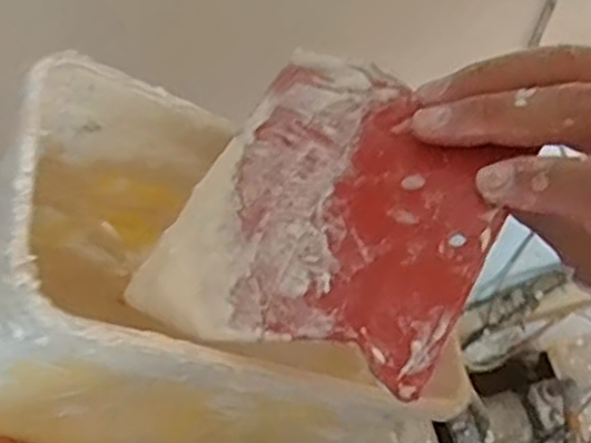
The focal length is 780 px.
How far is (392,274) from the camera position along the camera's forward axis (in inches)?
9.59

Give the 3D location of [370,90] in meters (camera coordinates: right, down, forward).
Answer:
(0.028, -0.049, 0.289)

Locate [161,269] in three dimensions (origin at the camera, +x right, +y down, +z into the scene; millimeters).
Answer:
(-46, 17, 264)

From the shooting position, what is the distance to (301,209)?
26.6cm

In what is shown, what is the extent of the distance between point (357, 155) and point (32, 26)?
277mm

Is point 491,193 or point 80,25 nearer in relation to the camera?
point 491,193

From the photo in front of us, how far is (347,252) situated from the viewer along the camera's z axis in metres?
0.252

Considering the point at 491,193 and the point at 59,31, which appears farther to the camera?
the point at 59,31

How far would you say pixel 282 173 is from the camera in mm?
278

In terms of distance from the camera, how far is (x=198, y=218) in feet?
0.900

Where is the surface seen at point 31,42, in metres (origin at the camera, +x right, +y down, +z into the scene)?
(-0.160, -0.109, 0.469)

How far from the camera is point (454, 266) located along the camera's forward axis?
0.786 ft

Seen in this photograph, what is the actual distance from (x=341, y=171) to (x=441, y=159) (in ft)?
0.113

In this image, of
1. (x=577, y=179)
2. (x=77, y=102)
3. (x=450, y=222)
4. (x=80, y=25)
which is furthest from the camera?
(x=80, y=25)

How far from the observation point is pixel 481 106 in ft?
0.828

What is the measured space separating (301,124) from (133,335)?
0.104 metres

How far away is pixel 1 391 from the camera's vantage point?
0.860 ft

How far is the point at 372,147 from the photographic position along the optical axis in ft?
0.901

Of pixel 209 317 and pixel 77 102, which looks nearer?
pixel 209 317

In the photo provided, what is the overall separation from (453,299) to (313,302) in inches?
1.71

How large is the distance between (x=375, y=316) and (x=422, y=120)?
2.73 inches

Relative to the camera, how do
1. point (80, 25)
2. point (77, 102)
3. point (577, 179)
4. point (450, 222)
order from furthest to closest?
point (80, 25) → point (77, 102) → point (450, 222) → point (577, 179)
